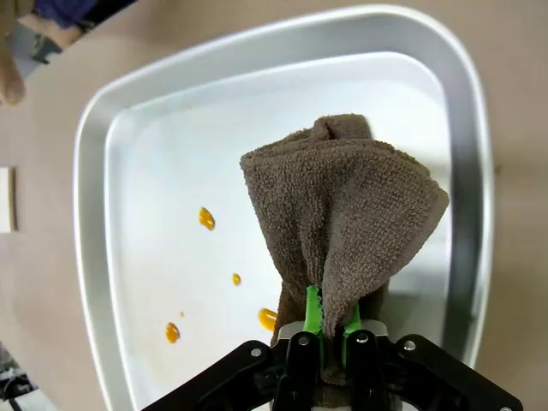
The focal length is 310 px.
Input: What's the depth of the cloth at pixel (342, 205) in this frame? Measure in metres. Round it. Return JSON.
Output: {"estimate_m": 0.11}
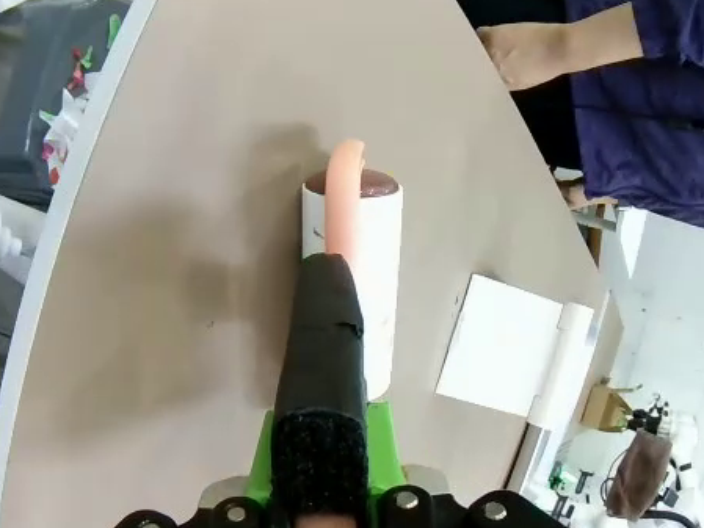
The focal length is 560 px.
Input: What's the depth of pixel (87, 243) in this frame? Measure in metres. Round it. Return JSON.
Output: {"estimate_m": 0.17}
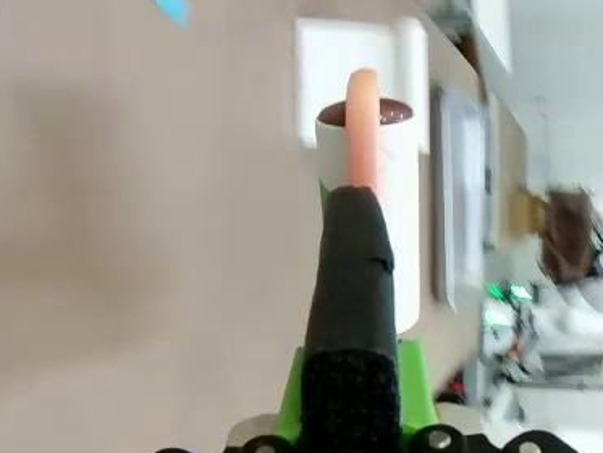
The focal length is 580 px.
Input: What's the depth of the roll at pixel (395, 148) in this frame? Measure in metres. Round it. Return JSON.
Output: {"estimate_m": 0.21}
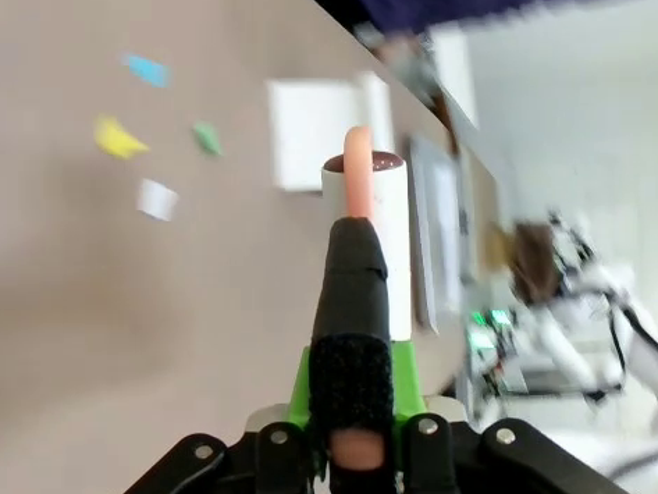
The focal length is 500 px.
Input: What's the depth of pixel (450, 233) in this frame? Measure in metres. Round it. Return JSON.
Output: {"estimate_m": 1.11}
